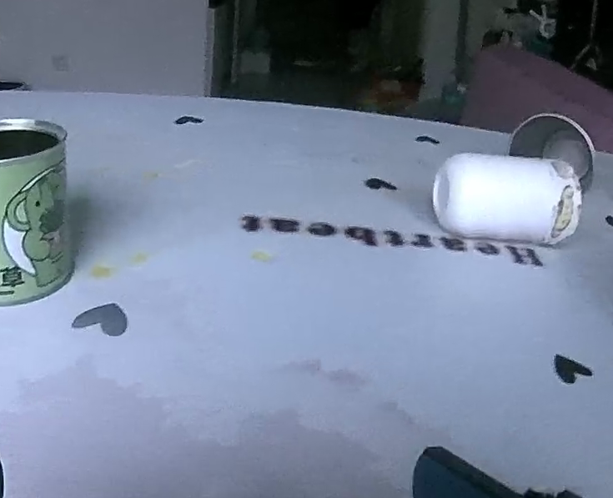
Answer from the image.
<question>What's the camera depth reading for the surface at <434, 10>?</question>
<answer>The depth is 2656 millimetres.</answer>
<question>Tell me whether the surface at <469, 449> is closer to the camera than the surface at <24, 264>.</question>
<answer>yes</answer>
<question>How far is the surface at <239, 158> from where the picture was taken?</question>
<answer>Its depth is about 516 millimetres.</answer>
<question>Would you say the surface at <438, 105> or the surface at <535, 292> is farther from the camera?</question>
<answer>I think the surface at <438, 105>.</answer>
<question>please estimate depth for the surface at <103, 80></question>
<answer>It's 2715 millimetres away.</answer>
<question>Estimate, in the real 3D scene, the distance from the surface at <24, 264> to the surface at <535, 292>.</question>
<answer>It's about 296 millimetres.</answer>
